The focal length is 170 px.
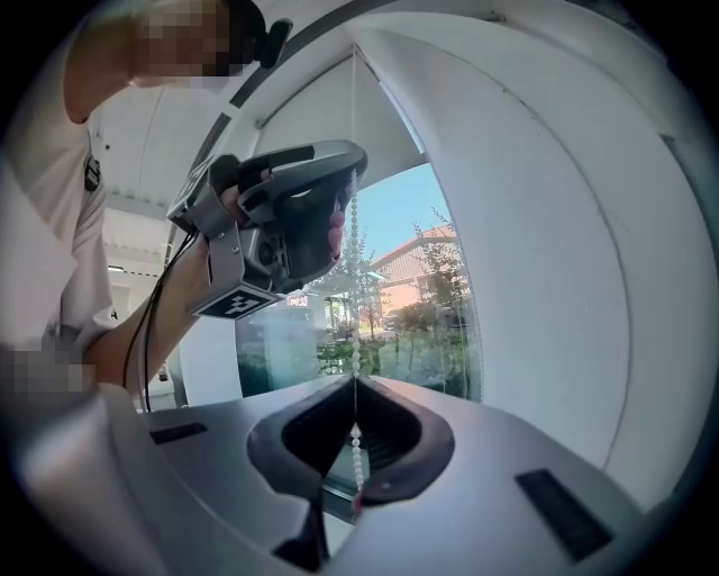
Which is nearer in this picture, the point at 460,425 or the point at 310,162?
the point at 460,425

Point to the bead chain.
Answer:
(355, 281)

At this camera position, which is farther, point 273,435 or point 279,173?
point 279,173

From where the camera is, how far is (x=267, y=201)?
10.7 centimetres

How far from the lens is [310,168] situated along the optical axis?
0.325ft

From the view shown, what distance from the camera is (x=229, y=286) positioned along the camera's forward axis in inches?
3.62

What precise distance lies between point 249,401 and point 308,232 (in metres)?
0.123

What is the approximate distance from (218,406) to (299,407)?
3.7 centimetres

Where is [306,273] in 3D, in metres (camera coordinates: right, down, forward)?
(-0.045, -0.013, 0.140)

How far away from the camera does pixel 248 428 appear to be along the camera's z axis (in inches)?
1.78

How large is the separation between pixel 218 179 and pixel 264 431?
0.499 ft

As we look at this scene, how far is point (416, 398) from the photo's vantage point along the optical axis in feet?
0.233

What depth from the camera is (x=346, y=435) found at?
8.7 centimetres

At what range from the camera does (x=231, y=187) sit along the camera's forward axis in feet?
0.309

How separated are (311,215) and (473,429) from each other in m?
0.163

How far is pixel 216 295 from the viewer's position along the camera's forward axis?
3.56 inches

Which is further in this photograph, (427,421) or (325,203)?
(325,203)

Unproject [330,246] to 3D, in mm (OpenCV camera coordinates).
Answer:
(-23, -35, 137)
